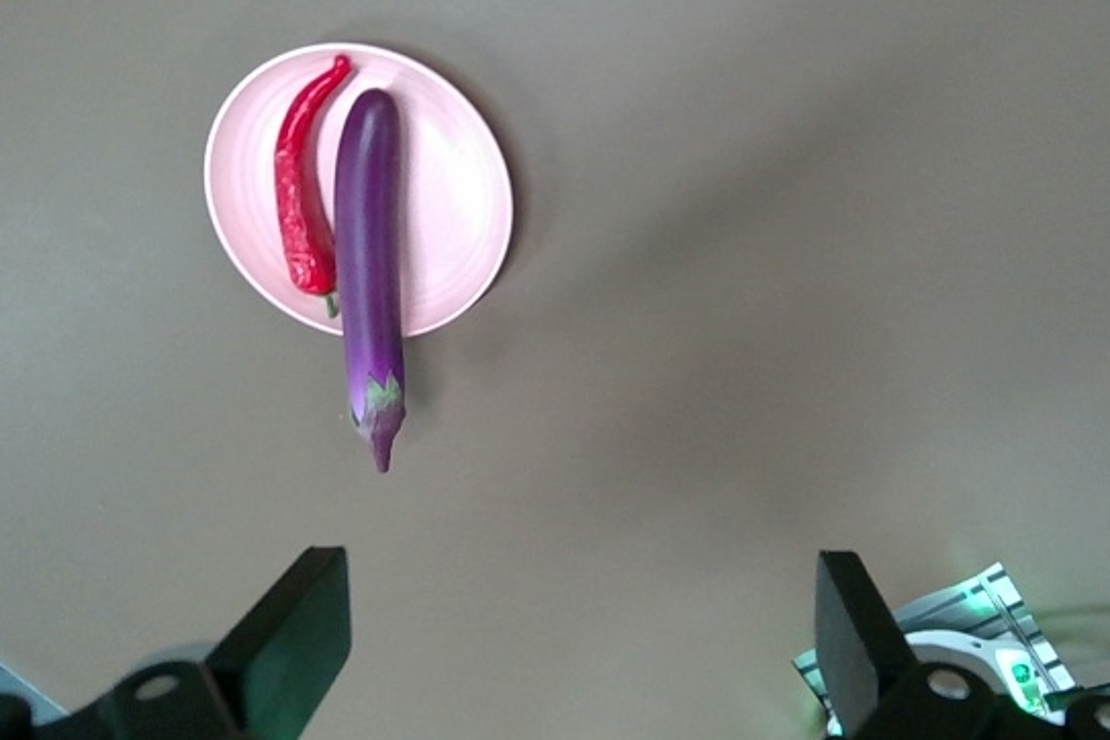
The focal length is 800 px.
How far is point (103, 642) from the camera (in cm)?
68.4
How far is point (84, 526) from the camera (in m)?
0.638
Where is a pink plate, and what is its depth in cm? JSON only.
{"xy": [458, 189], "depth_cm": 52.8}
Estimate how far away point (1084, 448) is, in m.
0.598
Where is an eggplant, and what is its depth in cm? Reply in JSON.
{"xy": [368, 172], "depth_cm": 48.3}
